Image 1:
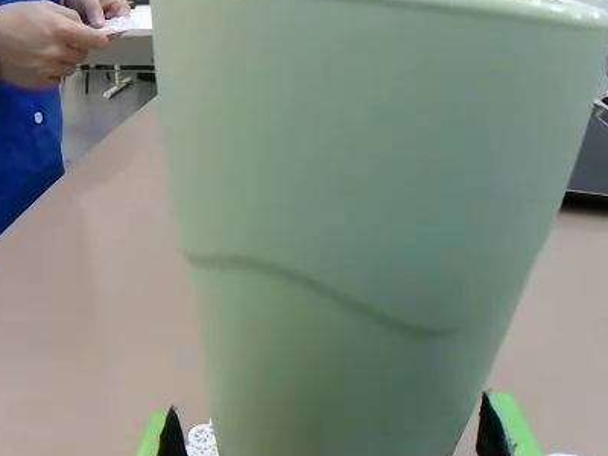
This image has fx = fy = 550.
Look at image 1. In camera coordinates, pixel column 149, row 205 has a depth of 36.4 cm.
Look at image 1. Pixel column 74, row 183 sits 39.3 cm from the camera.
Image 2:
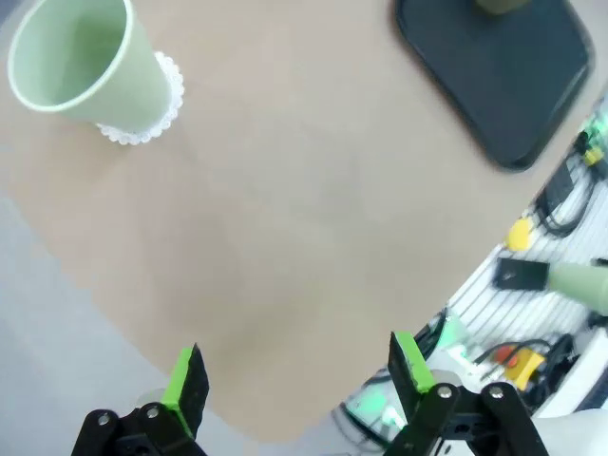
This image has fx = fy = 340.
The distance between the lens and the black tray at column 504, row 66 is 34.0 cm.
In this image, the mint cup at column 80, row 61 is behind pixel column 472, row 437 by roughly 11.1 cm.
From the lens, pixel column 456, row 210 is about 35.5 cm away.
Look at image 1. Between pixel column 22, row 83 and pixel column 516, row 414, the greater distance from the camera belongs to pixel column 22, row 83.
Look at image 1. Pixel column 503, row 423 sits 11.8 cm from the camera.
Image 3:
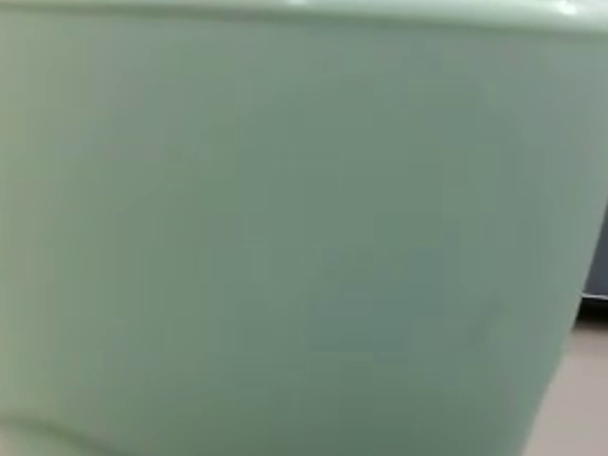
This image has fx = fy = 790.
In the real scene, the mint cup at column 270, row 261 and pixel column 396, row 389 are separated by 1.7 cm, point to point.
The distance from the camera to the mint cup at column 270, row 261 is 6.0 cm.
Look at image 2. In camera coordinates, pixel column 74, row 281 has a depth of 29.3 cm.
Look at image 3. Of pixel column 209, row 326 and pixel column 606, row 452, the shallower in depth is pixel column 209, row 326.
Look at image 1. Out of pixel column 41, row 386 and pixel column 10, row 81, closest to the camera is pixel column 41, row 386.
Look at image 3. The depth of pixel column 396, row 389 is 6.7 cm.
